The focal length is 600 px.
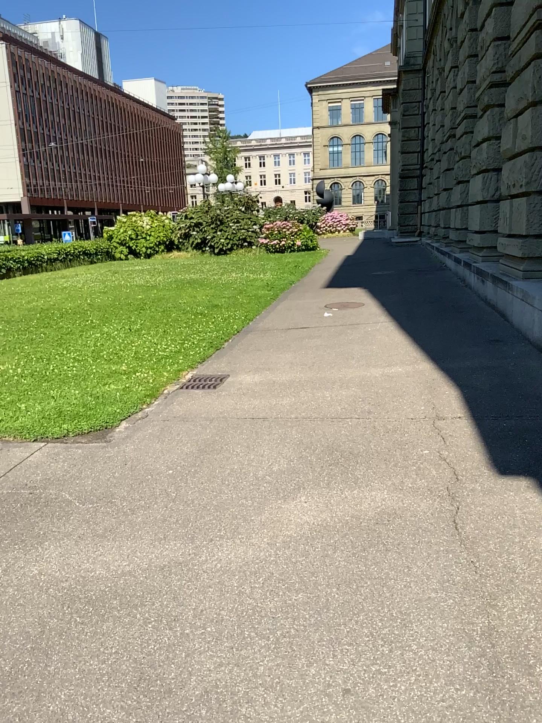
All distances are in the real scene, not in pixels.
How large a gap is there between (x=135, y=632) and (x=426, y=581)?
1157mm

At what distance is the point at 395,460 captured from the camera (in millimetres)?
3658

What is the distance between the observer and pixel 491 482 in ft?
10.6

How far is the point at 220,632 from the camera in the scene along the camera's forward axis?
2215mm

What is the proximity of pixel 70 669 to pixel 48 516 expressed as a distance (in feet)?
4.10

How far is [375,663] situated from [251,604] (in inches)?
21.9

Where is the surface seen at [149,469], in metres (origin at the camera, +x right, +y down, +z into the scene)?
(-0.76, 0.72, 3.78)

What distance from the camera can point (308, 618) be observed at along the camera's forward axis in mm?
2256

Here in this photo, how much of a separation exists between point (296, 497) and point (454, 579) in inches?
40.9

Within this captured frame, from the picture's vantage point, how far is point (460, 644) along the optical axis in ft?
6.80

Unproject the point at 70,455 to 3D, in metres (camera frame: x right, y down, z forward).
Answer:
(-1.36, 0.69, 4.11)

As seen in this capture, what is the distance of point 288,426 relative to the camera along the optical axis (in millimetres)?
4336

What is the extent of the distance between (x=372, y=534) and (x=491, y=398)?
2.21 m

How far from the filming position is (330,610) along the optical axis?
7.53 feet

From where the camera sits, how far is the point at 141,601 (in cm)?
243

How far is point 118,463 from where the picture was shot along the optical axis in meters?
3.89

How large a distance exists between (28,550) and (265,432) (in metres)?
1.83

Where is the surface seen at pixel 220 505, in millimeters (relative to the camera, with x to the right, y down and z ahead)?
(-267, 817, 3229)
